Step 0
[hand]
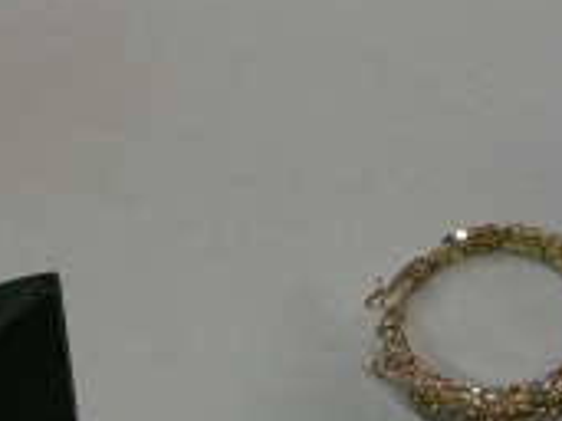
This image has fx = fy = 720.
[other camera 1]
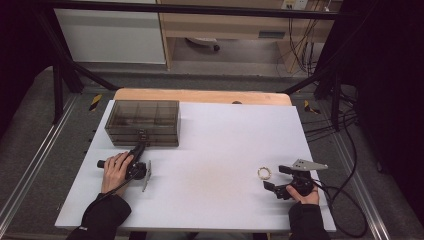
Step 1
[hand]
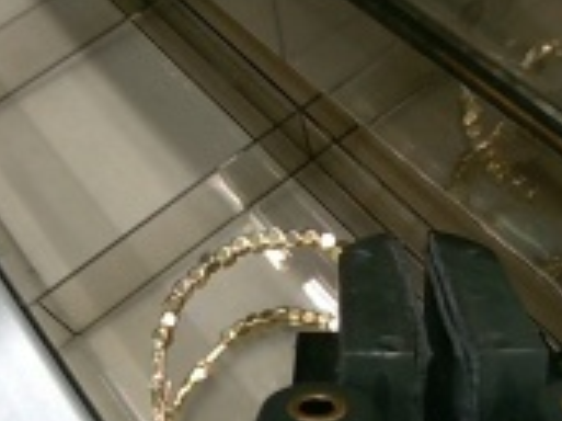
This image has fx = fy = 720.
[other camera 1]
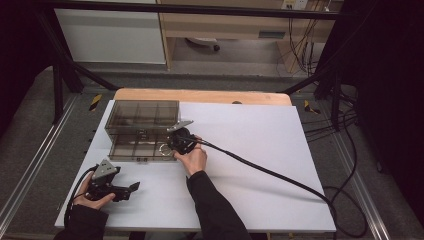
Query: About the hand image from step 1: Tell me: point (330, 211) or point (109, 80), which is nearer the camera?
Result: Point (330, 211)
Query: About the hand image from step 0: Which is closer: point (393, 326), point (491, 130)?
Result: Point (393, 326)
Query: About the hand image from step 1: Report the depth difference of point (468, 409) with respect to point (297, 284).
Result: -0.071 metres
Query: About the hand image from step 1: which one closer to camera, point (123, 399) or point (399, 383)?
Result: Point (399, 383)
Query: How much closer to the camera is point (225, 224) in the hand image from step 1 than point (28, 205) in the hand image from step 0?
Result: 0.043 metres
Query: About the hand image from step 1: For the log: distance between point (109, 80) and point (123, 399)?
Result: 0.088 metres
